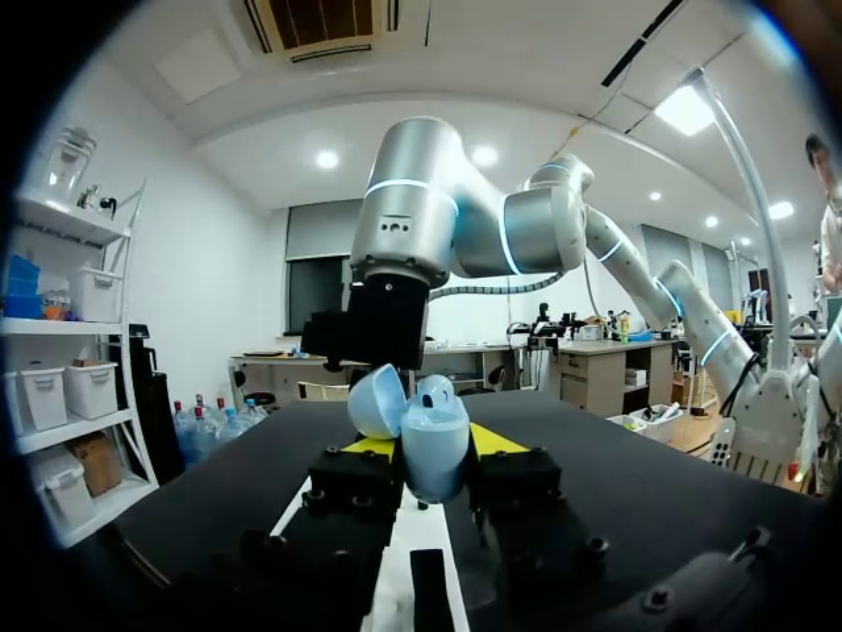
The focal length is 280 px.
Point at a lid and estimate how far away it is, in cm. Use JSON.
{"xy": [378, 402], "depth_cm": 9.8}
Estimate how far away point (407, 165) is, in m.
0.231
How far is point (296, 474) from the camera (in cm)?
29.0
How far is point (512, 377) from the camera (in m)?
2.727
